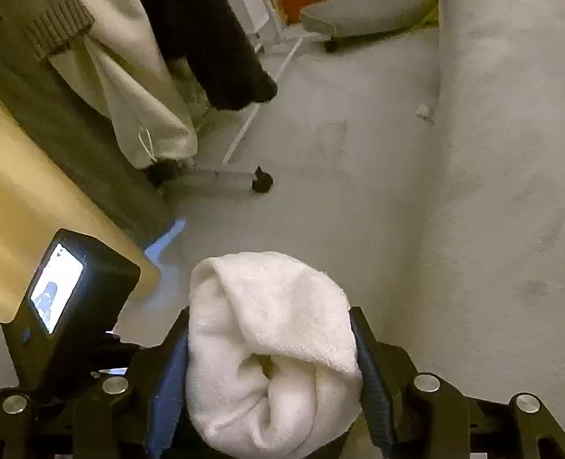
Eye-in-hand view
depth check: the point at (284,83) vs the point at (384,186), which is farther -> The point at (284,83)
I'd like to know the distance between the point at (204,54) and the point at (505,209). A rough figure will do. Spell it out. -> Forty-eight centimetres
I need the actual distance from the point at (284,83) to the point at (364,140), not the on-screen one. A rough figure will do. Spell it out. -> Forty centimetres
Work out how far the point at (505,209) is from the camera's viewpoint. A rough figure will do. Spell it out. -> Seventeen centimetres
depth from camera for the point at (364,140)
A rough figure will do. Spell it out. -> Eighty-three centimetres
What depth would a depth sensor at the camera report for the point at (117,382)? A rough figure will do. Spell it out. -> Seven centimetres
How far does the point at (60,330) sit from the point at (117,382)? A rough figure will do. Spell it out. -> Ten centimetres
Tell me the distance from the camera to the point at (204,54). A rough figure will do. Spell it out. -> Forty-nine centimetres
